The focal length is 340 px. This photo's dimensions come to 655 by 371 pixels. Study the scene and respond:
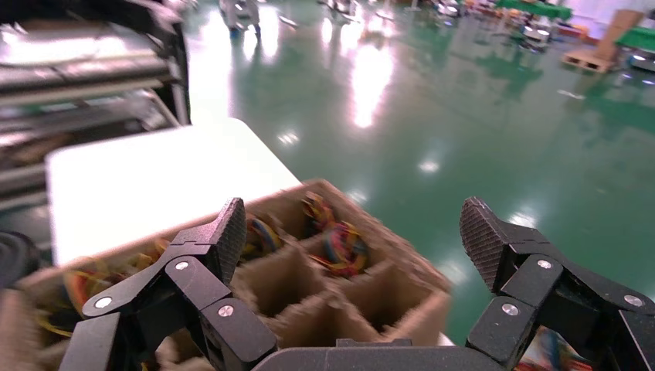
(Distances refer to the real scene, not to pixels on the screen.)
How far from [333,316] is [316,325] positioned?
0.072 ft

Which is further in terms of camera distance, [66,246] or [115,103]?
[115,103]

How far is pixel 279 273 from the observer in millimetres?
429

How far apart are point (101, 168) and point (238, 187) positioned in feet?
1.215

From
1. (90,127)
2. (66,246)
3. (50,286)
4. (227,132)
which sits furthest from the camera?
(90,127)

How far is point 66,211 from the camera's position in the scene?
0.763 m

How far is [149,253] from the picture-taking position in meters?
0.403

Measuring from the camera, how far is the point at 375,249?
1.486ft

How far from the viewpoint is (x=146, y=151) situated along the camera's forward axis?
3.119 ft

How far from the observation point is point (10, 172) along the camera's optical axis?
1.213 m

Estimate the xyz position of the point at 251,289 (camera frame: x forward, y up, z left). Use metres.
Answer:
(0.412, -0.123, 0.096)

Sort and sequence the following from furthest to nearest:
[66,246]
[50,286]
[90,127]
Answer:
1. [90,127]
2. [66,246]
3. [50,286]

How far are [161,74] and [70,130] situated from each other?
575mm

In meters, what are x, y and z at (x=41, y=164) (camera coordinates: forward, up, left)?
(1.283, 0.097, 1.110)

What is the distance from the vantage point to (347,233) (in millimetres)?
440

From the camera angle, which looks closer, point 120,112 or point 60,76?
point 60,76

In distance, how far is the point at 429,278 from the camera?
399 mm

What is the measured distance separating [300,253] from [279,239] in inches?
1.31

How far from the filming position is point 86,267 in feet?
1.218

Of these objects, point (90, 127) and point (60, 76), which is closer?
point (60, 76)

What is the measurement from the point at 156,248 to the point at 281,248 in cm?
14.7

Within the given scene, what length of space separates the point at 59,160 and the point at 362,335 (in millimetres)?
954

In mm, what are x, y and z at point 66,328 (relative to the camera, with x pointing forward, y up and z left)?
(335, -139, 265)
